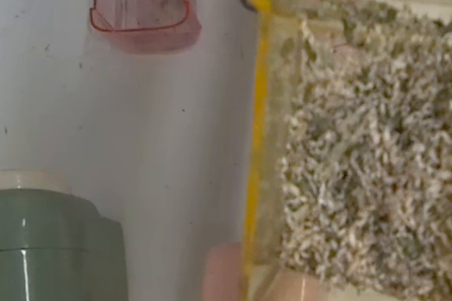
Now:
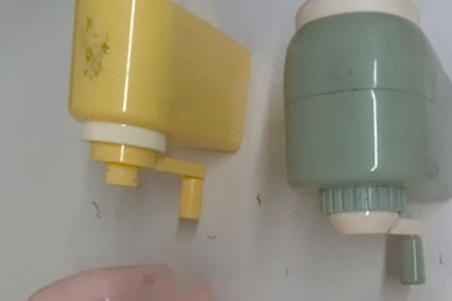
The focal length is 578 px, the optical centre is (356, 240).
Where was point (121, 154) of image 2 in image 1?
out of view
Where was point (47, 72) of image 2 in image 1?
out of view
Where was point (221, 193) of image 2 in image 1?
out of view
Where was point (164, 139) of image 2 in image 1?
out of view
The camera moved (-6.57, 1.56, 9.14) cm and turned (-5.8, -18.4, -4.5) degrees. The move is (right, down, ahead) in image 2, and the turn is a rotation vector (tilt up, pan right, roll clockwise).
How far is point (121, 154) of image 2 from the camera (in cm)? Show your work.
Same point in image 1: out of view, so can't triangulate
Depth ~ 24.4 cm
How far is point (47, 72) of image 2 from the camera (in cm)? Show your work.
Same point in image 1: out of view, so can't triangulate
Depth ~ 35.1 cm
